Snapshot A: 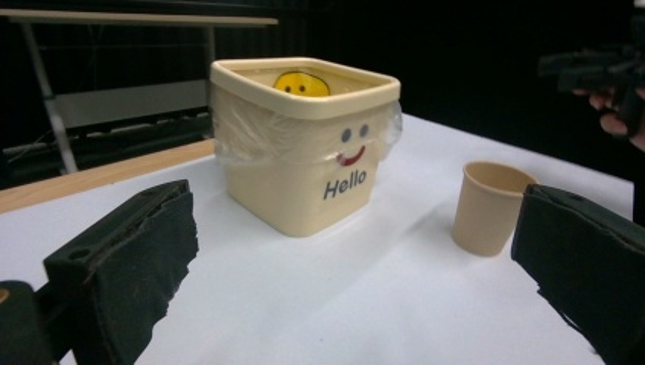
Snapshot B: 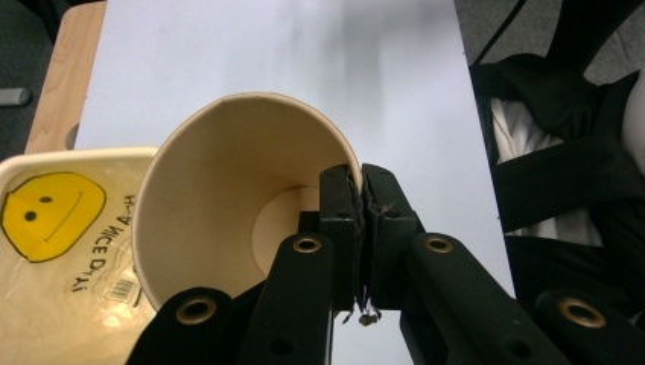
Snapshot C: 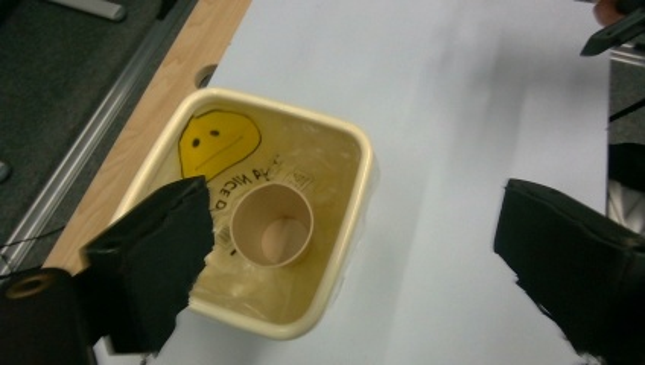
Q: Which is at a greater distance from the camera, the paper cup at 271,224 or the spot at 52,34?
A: Between the paper cup at 271,224 and the spot at 52,34, the more distant from the lens is the spot at 52,34.
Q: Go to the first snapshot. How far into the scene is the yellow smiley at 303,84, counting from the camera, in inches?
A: From the lens, the yellow smiley at 303,84 is about 17.3 inches away.
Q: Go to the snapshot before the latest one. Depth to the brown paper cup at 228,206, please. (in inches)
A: The depth of the brown paper cup at 228,206 is 7.2 inches.
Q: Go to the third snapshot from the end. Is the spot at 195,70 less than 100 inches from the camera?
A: yes
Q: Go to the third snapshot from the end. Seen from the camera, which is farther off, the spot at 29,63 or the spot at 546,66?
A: Between the spot at 546,66 and the spot at 29,63, the one that lies farther from the camera is the spot at 29,63.
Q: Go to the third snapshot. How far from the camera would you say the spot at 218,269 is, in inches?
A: The distance from the camera to the spot at 218,269 is 13.3 inches.
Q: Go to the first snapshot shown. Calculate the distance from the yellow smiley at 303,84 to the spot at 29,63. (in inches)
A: From the yellow smiley at 303,84 to the spot at 29,63 it is 72.7 inches.
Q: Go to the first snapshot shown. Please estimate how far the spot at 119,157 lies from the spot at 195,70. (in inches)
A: As the crow flies, the spot at 119,157 to the spot at 195,70 is 27.4 inches.
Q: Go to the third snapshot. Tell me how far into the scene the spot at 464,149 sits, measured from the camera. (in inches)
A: From where the picture was taken, the spot at 464,149 is about 15.5 inches away.
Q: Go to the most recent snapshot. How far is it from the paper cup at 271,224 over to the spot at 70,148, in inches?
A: The distance of the paper cup at 271,224 from the spot at 70,148 is about 46.3 inches.
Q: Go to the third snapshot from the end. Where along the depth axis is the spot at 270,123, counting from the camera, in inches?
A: The depth at the spot at 270,123 is 11.7 inches.
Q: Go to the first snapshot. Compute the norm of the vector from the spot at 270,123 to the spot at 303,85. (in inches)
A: The spot at 303,85 lies at a distance from the spot at 270,123 of about 6.4 inches.
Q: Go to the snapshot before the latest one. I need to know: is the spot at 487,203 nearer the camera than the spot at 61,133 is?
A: yes
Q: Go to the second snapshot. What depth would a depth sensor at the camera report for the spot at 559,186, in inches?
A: Relative to the camera, the spot at 559,186 sits at a depth of 12.3 inches.
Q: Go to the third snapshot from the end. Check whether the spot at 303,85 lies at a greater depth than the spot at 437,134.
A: no
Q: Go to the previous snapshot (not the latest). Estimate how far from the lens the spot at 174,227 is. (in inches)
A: From where the picture was taken, the spot at 174,227 is about 5.8 inches away.
